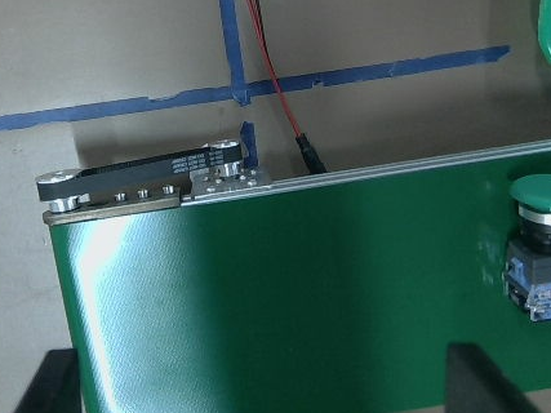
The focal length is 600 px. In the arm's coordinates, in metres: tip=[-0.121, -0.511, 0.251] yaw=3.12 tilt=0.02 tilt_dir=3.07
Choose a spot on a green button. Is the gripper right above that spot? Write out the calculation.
Green button: pixel (545, 192)
Where the gripper would land: (227, 208)
Error right in the image ~ 0.176 m
Error up in the image ~ 0.006 m
Image right, in the arm's axes = (cos(yaw), sin(yaw)) = (cos(3.12), sin(3.12)) = (-1.000, 0.022)
Image up, in the arm's axes = (-sin(yaw), cos(yaw)) = (-0.022, -1.000)
Move = error right * image right + error up * image up = 0.176 * (-1.000, 0.022) + 0.006 * (-0.022, -1.000) = (-0.176, -0.002) m
Target = tip + move = (-0.121, -0.511) + (-0.176, -0.002) = (-0.297, -0.513) m
Distance to move = sqrt((-0.176)**2 + (-0.002)**2) = 0.176 m
Lined up (within 0.02 m)? 0.176 >= 0.02, so no
